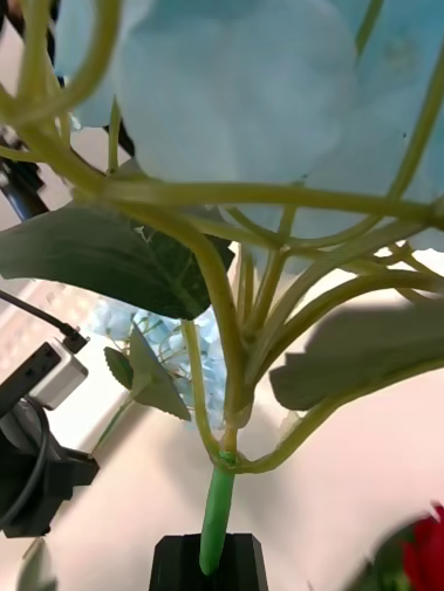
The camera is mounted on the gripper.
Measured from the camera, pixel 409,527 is 12.6 inches away.
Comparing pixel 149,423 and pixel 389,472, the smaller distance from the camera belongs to pixel 389,472.
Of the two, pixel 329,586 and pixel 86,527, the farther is pixel 86,527.
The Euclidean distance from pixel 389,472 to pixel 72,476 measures 9.6 inches.
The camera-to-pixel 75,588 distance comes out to 17.8 inches.
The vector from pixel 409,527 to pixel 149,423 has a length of 12.3 inches.
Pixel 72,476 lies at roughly 12.9 inches from the camera.
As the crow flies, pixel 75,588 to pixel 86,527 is 2.4 inches.
